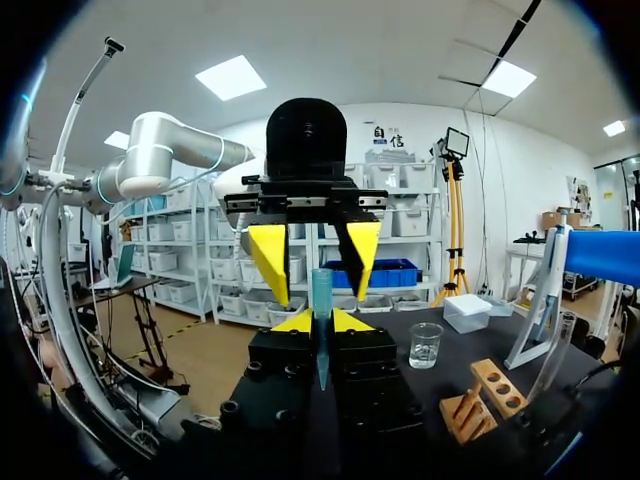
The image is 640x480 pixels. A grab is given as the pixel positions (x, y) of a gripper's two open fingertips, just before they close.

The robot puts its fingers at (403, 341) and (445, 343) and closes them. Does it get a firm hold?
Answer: Yes

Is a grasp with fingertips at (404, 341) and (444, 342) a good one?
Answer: Yes

